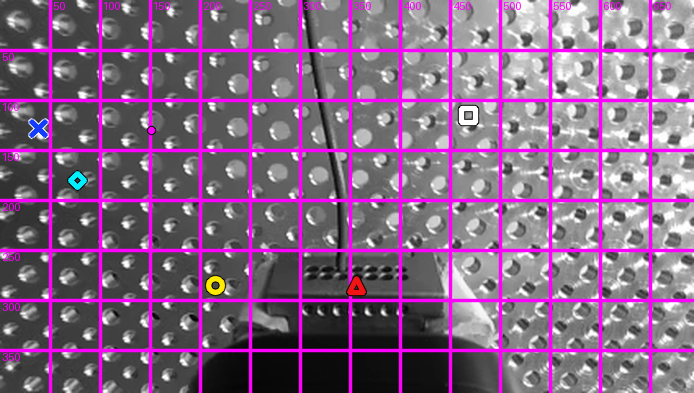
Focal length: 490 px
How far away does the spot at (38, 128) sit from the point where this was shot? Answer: Roughly 233 millimeters.
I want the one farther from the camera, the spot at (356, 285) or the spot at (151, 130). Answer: The spot at (151, 130).
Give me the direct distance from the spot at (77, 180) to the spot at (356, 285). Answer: Roughly 182 millimeters.
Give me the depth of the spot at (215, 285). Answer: Roughly 250 millimeters.
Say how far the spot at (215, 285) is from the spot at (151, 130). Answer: Roughly 82 millimeters.
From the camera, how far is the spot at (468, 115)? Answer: Roughly 236 millimeters.
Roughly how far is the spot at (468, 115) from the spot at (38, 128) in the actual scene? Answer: Roughly 204 millimeters.
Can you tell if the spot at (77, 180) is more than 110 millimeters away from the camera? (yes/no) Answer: Yes.
